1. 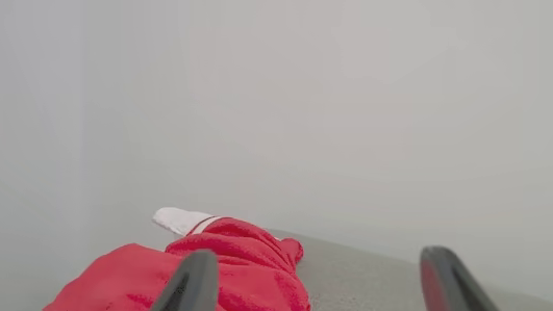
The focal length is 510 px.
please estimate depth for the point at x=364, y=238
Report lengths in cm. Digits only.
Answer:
69.2
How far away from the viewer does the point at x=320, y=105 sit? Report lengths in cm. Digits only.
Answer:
67.3
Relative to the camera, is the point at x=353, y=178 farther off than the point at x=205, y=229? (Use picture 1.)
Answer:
yes
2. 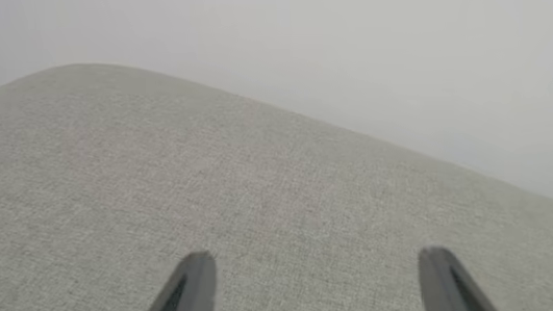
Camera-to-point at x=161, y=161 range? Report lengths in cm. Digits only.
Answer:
35.6
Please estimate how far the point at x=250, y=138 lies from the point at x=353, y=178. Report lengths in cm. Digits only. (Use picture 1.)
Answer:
15.7
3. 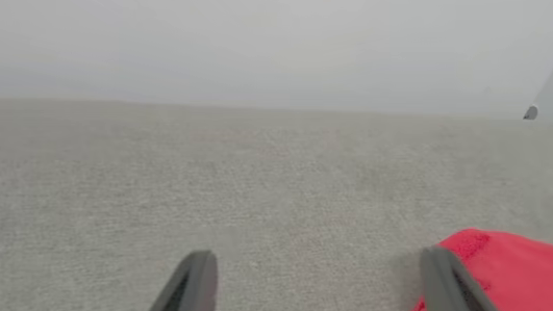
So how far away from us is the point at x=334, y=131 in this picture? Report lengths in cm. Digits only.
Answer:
42.7
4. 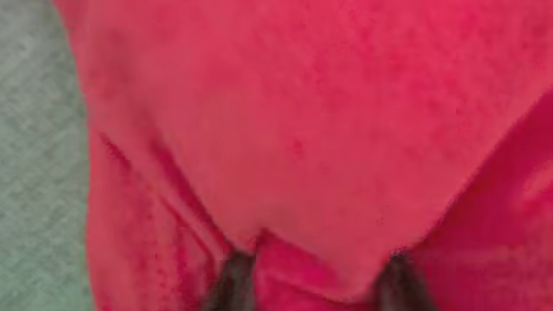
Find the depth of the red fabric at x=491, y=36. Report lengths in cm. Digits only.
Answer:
7.7
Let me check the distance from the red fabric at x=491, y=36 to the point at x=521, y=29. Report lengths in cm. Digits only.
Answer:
0.5
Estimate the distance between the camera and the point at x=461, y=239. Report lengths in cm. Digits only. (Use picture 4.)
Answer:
8.7
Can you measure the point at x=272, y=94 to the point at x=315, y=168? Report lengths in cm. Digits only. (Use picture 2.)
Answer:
26.8
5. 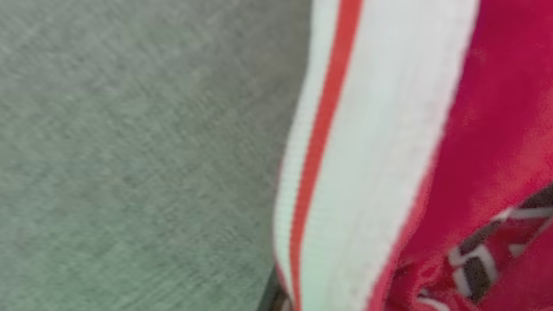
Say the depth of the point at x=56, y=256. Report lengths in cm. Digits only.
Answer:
10.2
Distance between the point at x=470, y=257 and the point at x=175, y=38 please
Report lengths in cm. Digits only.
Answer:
7.0
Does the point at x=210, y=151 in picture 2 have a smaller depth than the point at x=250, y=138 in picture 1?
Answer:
yes
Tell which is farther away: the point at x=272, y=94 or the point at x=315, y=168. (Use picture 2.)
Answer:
point at x=272, y=94
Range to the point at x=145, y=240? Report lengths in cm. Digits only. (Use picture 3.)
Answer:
29.3
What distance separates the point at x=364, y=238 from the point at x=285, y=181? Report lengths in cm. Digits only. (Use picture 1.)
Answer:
13.6
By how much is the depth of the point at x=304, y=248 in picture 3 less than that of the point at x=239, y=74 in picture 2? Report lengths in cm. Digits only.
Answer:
32.0
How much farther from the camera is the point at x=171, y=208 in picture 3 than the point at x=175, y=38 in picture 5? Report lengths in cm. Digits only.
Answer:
22.3
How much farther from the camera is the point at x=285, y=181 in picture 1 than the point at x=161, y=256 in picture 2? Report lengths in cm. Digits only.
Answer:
44.4
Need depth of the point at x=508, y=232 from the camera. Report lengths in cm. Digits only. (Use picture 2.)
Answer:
33.6
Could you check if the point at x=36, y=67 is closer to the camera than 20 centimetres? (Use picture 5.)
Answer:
yes
